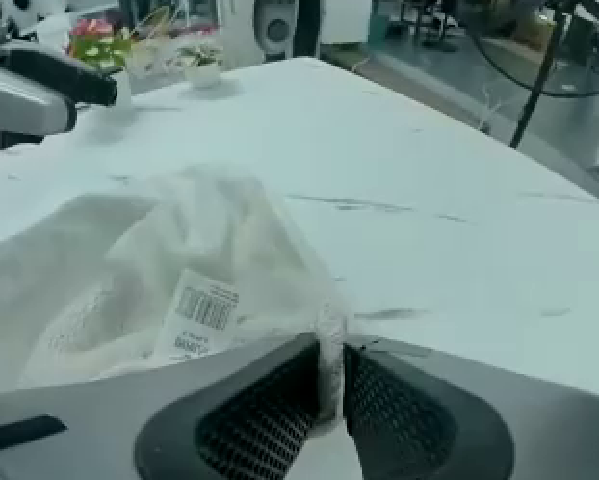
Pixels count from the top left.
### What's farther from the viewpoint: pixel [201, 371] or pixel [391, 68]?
pixel [391, 68]

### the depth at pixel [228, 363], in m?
around 0.092 meters

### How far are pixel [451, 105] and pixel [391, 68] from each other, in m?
around 0.798 meters

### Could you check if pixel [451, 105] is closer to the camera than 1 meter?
no

